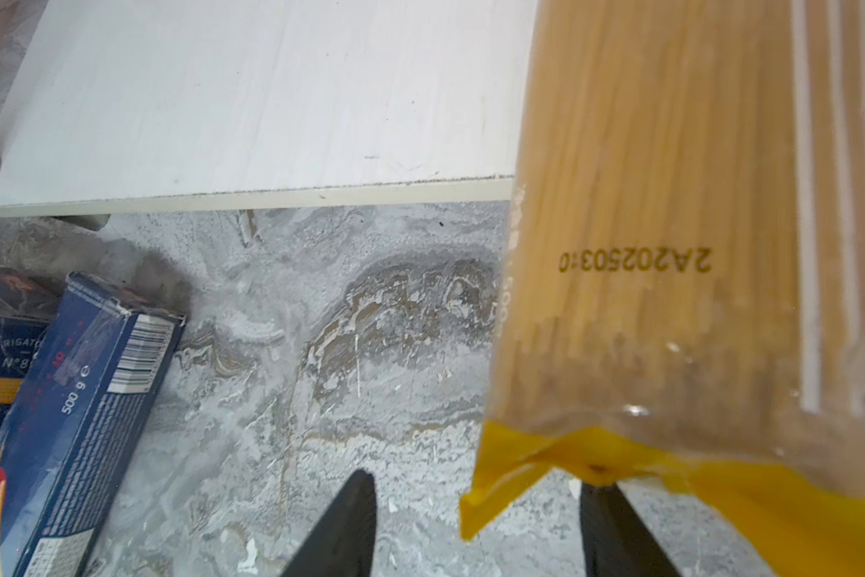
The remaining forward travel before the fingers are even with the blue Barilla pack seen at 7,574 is 62 mm.
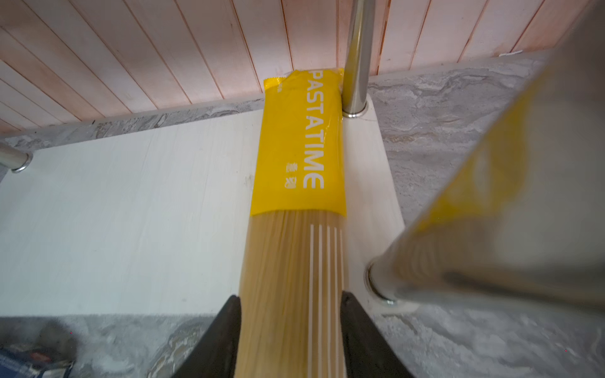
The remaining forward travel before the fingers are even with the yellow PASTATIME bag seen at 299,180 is 91 mm.
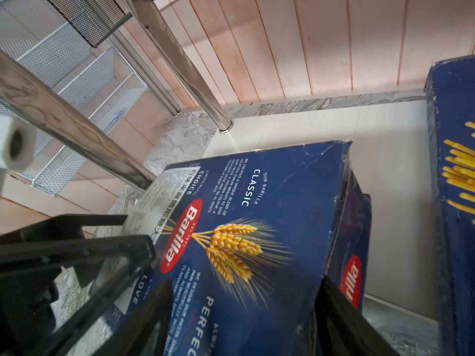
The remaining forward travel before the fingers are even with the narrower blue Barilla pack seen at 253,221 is 27 mm.
